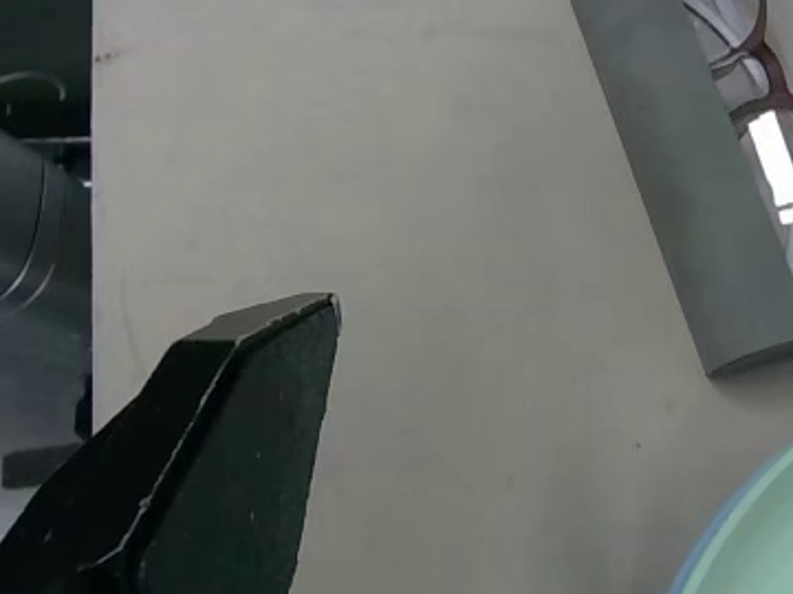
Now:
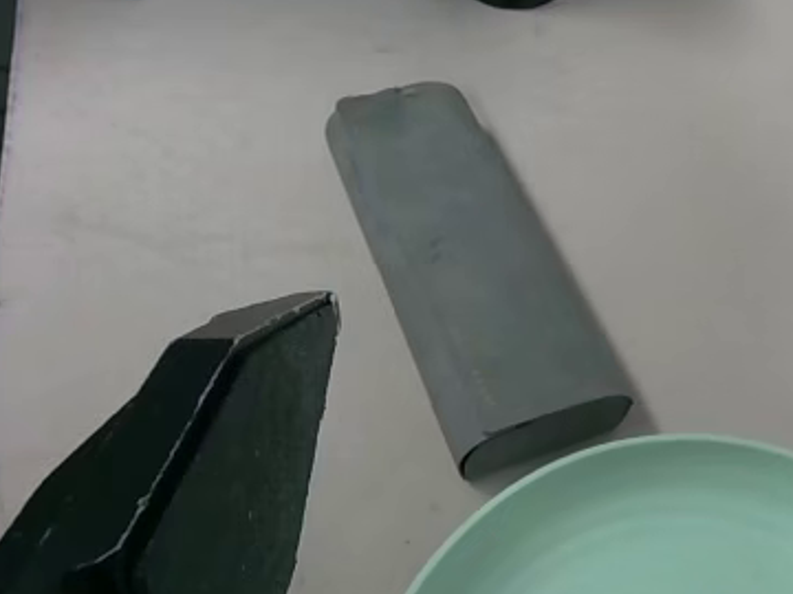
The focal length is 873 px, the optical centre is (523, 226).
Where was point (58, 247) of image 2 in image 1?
out of view
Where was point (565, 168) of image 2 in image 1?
out of view
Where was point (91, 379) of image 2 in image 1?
[234, 181]
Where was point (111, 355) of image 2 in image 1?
[258, 151]
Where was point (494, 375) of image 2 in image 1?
[773, 256]
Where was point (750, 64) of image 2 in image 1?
out of view
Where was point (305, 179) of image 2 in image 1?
out of view
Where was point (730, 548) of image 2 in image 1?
out of view
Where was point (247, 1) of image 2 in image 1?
out of view
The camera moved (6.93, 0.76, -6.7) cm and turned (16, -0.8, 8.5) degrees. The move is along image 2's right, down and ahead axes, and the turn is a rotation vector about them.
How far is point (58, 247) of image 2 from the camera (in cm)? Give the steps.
Match in image 1: out of view, so can't triangulate
Estimated depth ≈ 28.4 cm
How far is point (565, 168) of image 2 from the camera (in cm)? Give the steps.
Match in image 1: out of view, so can't triangulate
Estimated depth ≈ 33.0 cm
